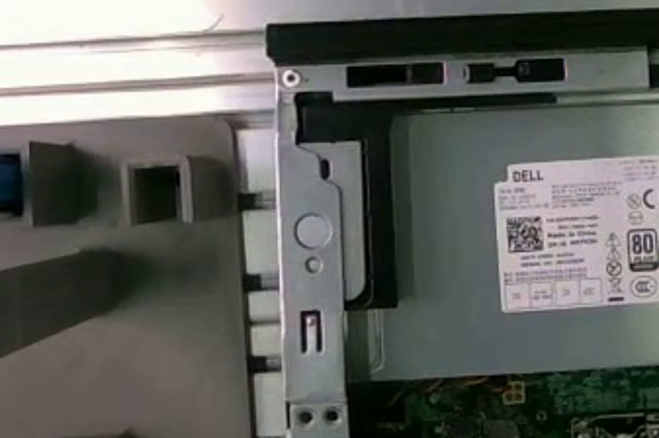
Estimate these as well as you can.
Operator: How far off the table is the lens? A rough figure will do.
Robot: 38 cm
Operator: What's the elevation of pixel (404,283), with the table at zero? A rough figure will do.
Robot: 16 cm
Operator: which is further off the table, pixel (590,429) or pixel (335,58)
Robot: Pixel (335,58)
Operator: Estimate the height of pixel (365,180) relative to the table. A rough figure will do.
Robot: 17 cm
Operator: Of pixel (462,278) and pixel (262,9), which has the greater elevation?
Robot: Pixel (462,278)
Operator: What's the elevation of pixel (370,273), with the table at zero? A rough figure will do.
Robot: 17 cm
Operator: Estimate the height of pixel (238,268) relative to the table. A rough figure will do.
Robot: 0 cm
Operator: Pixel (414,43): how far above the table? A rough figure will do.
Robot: 17 cm
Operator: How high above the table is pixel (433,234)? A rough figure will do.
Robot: 16 cm
